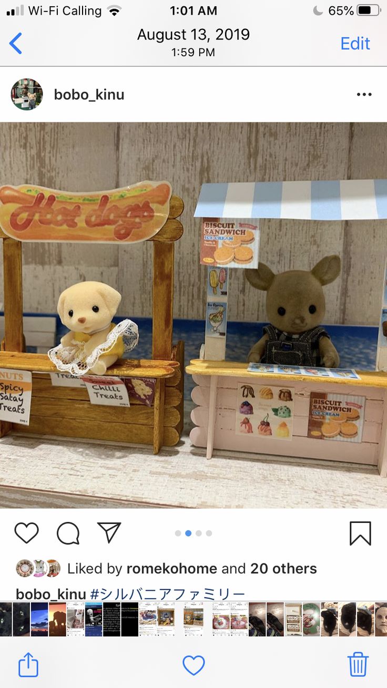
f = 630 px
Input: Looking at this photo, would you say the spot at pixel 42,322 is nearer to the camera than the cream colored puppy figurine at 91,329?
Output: no
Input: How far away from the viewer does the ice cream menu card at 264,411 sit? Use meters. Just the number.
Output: 0.281
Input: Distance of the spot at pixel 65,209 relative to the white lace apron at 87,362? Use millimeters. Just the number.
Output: 69
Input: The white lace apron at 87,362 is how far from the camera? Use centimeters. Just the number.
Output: 27.6
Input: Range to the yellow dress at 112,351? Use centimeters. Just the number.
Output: 28.1
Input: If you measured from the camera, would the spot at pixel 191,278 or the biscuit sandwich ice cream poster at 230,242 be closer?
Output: biscuit sandwich ice cream poster at 230,242
